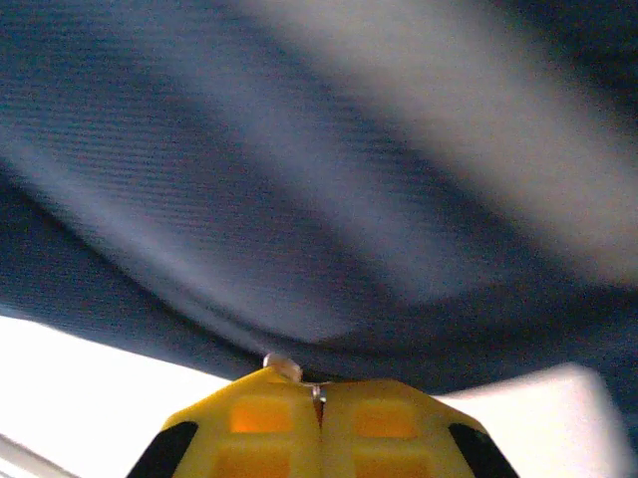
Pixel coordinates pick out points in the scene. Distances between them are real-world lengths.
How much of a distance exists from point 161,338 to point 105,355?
0.111m

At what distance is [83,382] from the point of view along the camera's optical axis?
0.198m

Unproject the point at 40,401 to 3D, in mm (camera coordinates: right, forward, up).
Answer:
(-152, 213, -91)

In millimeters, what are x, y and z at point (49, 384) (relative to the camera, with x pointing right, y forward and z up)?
(-141, 205, -78)

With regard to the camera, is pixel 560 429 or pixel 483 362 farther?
pixel 560 429

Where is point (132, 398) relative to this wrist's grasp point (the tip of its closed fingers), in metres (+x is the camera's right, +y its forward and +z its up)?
(-0.094, 0.101, -0.047)

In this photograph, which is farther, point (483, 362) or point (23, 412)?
point (23, 412)

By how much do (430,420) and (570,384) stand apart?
9.9 centimetres

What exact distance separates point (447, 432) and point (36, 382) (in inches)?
9.02

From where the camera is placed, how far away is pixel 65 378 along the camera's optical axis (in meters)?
0.200

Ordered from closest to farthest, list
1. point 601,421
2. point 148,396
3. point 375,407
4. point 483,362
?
point 375,407, point 483,362, point 601,421, point 148,396

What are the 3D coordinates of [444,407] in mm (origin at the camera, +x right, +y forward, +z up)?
(23, 68, -30)

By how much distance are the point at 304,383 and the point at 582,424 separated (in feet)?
0.407

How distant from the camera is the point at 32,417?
221 millimetres

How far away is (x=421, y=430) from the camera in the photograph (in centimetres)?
6.2

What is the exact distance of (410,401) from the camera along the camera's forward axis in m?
0.070

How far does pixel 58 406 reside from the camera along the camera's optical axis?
0.693ft

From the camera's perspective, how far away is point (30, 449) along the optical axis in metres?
0.234

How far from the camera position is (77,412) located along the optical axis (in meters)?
0.209

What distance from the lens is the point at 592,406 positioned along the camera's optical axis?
0.134 m

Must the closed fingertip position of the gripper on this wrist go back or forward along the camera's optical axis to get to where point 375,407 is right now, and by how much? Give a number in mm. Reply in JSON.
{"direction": "back", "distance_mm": 22}

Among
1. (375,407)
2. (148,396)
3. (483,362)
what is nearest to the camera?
(375,407)

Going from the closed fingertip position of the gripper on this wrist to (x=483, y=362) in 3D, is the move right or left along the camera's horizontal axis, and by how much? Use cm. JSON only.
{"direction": "right", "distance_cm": 3.8}

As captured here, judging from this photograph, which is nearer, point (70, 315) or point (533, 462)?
point (70, 315)

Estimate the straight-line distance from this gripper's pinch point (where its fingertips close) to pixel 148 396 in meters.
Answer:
0.136

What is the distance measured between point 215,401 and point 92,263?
0.055 meters

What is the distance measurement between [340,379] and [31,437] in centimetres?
24.5
